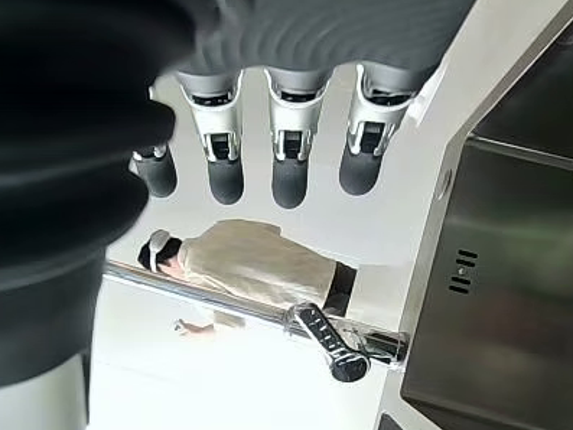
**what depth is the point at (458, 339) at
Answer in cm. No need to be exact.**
Around 44 centimeters

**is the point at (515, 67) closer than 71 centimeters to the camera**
Yes

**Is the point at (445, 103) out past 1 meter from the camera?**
No

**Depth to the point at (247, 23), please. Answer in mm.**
Around 70 millimeters

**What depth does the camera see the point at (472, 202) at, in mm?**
Around 458 millimeters

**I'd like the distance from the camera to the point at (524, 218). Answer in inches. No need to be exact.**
Around 18 inches

